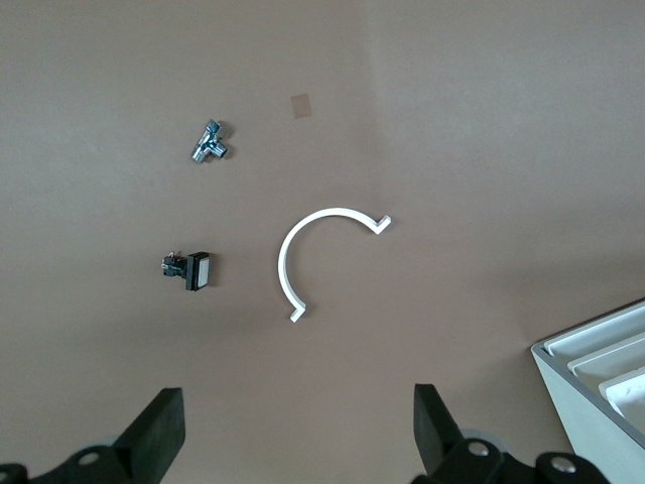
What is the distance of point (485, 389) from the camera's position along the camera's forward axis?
58.7 centimetres

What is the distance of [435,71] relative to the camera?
509 millimetres

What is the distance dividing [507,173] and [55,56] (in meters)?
0.627

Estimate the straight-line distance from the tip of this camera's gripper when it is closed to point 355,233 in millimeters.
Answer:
397

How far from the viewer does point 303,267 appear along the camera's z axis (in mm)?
560

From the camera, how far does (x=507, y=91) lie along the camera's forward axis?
0.511 metres

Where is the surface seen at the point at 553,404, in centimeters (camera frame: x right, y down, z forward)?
(34.6, 24.0, 58.7)

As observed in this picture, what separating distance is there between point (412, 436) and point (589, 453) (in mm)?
236

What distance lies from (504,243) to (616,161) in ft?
0.594

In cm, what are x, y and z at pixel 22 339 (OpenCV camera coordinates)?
(-46.3, 14.2, 59.1)

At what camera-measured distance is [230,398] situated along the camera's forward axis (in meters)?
0.600

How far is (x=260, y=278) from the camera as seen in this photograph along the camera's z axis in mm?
565

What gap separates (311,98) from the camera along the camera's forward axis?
1.703 ft

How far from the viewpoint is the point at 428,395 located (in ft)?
0.446

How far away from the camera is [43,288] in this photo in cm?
57.6

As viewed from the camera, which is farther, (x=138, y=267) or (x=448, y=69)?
(x=138, y=267)

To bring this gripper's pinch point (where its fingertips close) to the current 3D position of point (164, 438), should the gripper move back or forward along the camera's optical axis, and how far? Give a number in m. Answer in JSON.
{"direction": "back", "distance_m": 0.031}

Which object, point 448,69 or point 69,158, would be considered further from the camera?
point 69,158

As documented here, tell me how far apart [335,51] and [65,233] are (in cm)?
45.8

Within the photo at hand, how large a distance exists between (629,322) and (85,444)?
33.11 inches

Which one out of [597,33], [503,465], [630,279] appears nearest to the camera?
[503,465]

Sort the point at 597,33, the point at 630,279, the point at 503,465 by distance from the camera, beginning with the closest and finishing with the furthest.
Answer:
the point at 503,465 < the point at 597,33 < the point at 630,279

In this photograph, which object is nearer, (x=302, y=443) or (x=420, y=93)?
(x=420, y=93)

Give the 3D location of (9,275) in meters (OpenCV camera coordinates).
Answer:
(-0.468, 0.044, 0.574)

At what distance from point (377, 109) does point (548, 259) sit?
1.049 feet

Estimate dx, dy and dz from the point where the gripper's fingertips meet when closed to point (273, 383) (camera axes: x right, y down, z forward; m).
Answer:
(-0.069, 0.147, 0.429)

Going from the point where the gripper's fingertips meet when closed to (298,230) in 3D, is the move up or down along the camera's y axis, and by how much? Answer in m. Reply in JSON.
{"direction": "up", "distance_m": 0.085}
